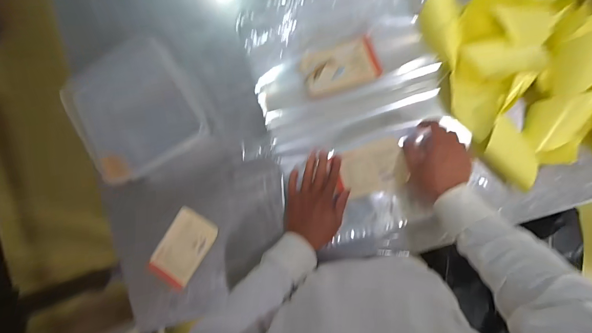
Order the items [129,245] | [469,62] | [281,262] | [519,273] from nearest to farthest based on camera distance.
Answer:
[519,273] → [281,262] → [469,62] → [129,245]

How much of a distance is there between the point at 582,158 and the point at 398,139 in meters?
0.310

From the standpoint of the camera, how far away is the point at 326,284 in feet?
1.429

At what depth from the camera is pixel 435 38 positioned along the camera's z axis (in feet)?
1.780

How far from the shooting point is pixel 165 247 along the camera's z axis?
60.0cm

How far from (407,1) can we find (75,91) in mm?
610

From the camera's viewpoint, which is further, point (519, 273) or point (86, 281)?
point (86, 281)

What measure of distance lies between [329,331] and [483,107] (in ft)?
1.458

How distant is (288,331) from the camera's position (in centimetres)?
34.3

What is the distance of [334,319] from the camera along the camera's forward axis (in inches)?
13.24

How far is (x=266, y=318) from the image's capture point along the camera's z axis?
428mm

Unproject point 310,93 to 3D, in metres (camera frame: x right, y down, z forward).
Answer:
(0.026, -0.130, 0.557)

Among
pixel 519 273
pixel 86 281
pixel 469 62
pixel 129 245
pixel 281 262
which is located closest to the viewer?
pixel 519 273

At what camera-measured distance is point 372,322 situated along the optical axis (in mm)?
319

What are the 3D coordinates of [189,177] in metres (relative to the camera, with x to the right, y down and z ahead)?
(-0.209, 0.022, 0.614)

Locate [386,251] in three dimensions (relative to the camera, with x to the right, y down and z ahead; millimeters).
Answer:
(163, 152, 563)

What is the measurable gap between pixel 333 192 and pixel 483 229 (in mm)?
234

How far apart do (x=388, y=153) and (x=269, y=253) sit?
0.272 m

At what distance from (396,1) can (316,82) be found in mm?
212

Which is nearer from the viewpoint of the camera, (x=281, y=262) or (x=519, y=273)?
(x=519, y=273)

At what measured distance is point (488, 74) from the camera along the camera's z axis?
52.4 cm

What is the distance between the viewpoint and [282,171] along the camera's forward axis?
1.920ft

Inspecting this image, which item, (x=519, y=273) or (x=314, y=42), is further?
(x=314, y=42)
